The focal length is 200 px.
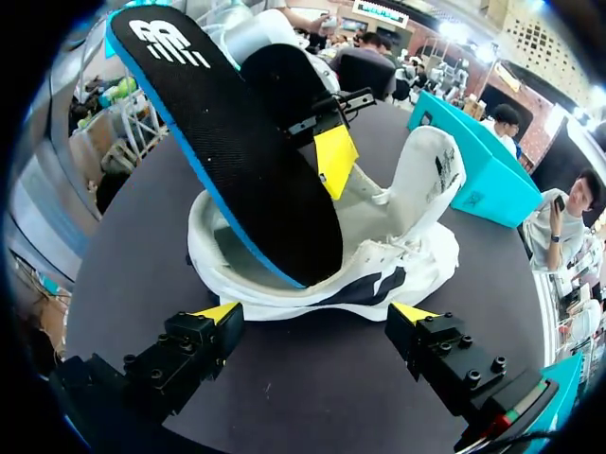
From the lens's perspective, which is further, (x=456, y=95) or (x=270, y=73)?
(x=456, y=95)

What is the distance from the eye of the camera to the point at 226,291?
0.406 ft

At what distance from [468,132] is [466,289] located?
289 millimetres

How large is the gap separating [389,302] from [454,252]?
0.11 metres

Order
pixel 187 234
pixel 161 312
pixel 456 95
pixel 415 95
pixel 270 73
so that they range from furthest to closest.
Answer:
pixel 415 95 → pixel 456 95 → pixel 187 234 → pixel 161 312 → pixel 270 73

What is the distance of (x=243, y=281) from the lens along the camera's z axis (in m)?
0.12

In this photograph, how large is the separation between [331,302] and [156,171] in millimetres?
368

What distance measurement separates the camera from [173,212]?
229 mm

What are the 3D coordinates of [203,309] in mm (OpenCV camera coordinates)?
(-117, 80, 171)

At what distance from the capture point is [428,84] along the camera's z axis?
309.7cm

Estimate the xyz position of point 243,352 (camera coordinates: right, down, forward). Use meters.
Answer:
(-0.069, 0.115, 0.157)

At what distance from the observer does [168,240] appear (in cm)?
20.5

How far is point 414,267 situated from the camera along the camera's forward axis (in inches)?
6.46

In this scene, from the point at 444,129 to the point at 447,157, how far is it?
371mm

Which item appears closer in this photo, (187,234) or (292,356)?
(292,356)

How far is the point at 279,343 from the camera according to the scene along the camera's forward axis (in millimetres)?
168

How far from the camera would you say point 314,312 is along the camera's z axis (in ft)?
0.63
